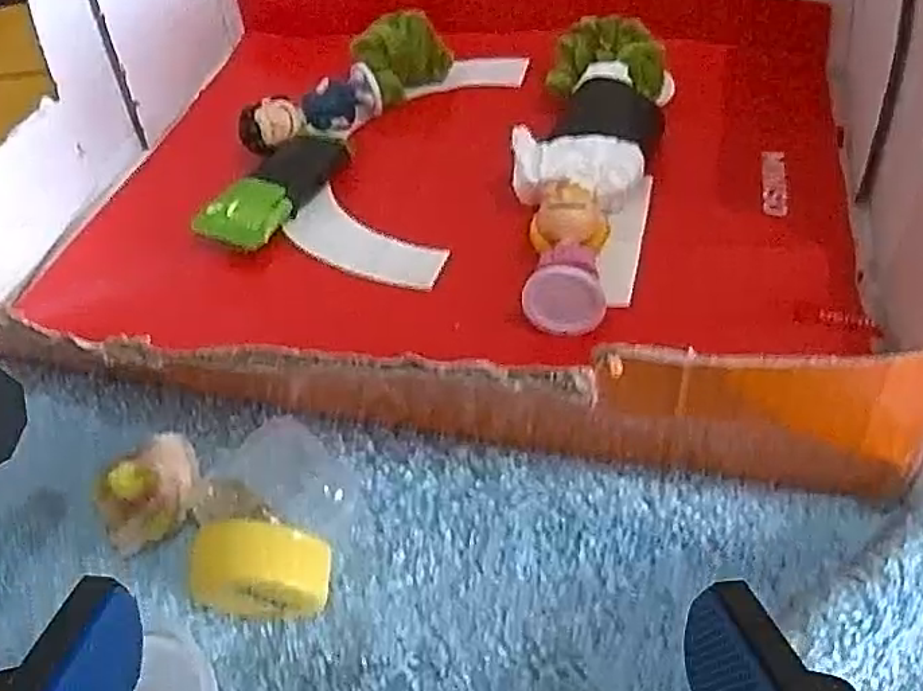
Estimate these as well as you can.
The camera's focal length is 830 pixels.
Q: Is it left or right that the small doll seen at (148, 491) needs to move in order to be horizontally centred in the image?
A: right
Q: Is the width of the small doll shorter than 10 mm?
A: No.
